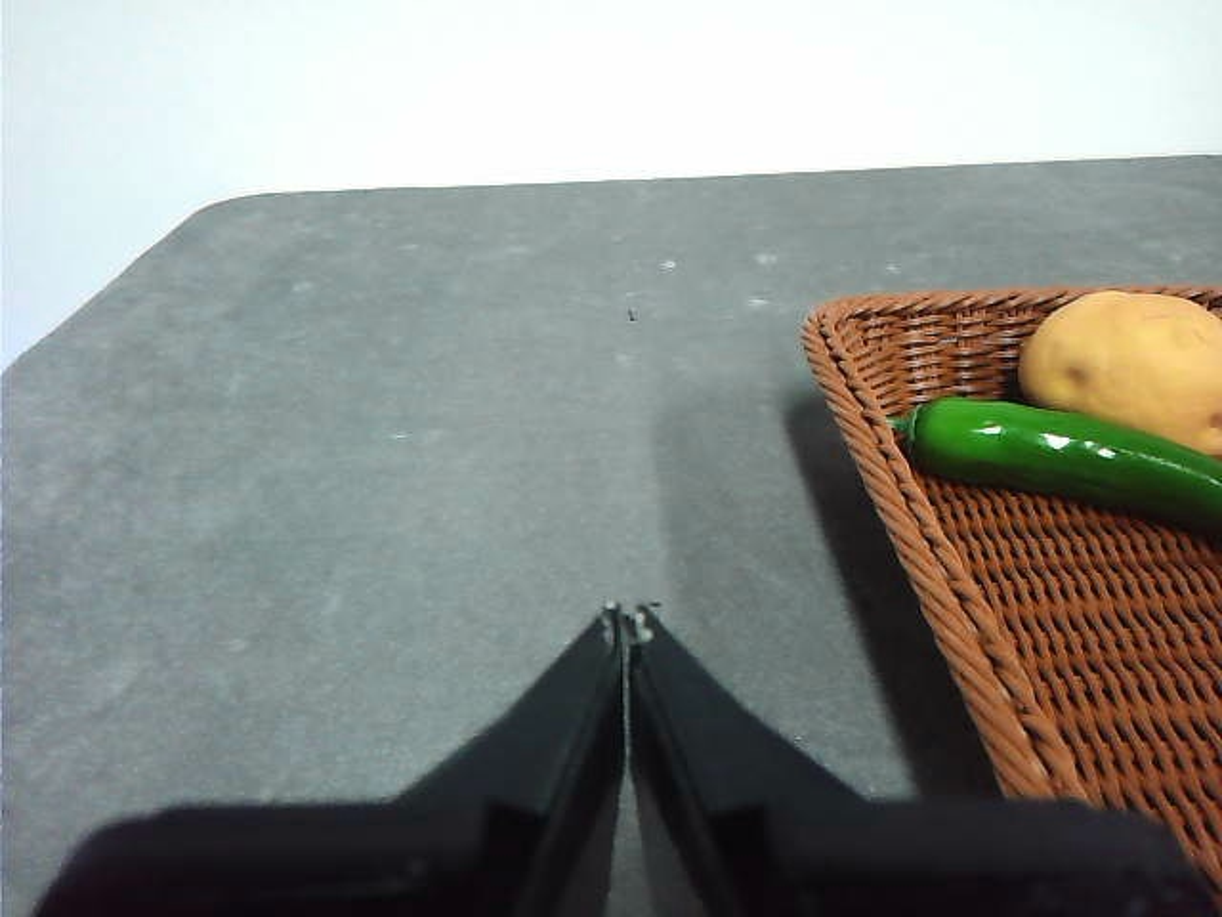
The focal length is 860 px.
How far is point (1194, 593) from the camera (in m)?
0.286
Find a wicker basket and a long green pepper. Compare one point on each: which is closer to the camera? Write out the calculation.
Wicker basket: pixel (1075, 616), depth ~ 28.0 cm
Long green pepper: pixel (995, 444), depth ~ 32.4 cm
Comparison: 28.0 < 32.4
Closer: wicker basket
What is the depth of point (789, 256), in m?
0.577
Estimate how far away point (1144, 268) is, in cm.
53.9
